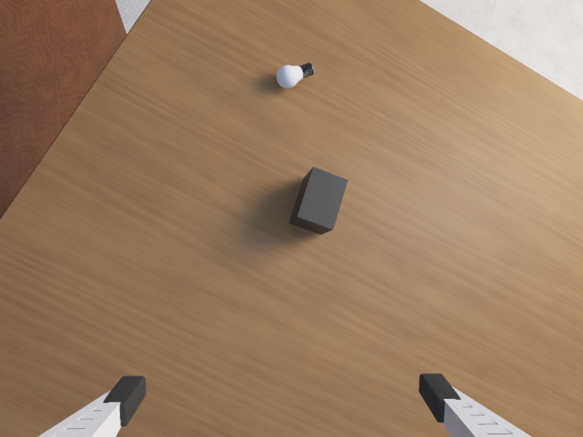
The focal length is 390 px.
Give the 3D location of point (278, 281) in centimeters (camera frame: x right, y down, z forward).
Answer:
(-1.4, 6.4, 39.9)

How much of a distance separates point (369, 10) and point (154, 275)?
15.27 inches

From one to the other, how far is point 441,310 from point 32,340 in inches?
15.77

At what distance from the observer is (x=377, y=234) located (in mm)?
428

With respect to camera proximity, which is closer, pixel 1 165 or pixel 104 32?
pixel 1 165

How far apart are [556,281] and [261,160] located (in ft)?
1.22

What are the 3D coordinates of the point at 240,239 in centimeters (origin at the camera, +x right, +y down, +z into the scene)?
(-5.2, 2.2, 39.8)

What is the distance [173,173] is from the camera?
0.40 meters

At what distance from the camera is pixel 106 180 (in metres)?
0.38

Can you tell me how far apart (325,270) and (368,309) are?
6.2 cm

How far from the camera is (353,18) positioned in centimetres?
46.4

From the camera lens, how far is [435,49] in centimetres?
48.0

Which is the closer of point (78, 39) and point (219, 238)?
point (219, 238)

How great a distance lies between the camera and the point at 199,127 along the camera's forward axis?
40.8 cm

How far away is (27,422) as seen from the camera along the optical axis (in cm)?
33.9

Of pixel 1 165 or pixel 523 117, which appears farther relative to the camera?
pixel 1 165

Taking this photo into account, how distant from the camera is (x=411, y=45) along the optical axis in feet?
1.56
